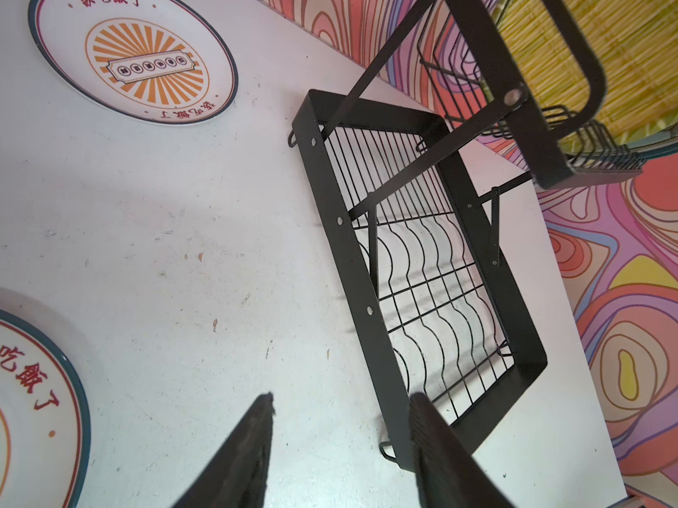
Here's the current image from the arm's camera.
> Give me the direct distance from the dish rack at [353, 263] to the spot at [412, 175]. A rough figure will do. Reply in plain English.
About 4 inches, straight-line.
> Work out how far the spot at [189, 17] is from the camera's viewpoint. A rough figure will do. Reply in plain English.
It's about 14 inches away.
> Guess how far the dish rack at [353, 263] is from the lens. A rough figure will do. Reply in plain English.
About 12 inches from the camera.
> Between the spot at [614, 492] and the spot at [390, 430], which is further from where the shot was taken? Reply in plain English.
The spot at [614, 492] is further away.
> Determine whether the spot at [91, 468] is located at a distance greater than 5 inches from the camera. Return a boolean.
true
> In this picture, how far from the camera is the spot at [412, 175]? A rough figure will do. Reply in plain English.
9 inches.
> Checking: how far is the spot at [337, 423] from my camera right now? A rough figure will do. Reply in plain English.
Around 12 inches.
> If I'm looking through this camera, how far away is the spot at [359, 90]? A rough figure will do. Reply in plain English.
Its depth is about 10 inches.
